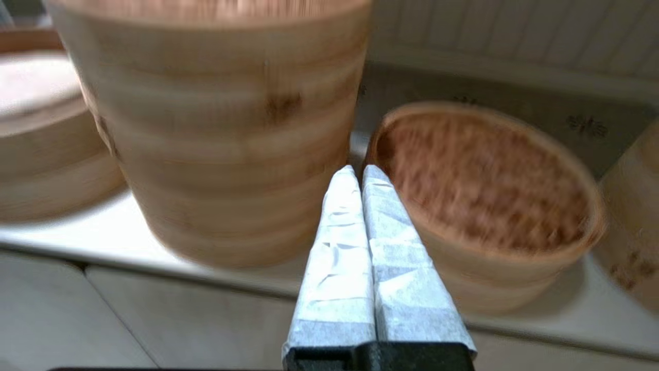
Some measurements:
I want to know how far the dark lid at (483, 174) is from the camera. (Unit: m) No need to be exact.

Estimated at 0.40 metres.

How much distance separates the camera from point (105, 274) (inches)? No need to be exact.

It's roughly 16 inches from the lens.

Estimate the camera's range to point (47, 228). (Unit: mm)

Somewhere near 403 millimetres.

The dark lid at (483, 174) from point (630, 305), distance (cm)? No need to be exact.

My estimate is 25 centimetres.

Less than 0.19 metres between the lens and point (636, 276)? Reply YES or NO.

NO

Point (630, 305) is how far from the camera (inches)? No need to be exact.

The camera is 16 inches from point (630, 305).

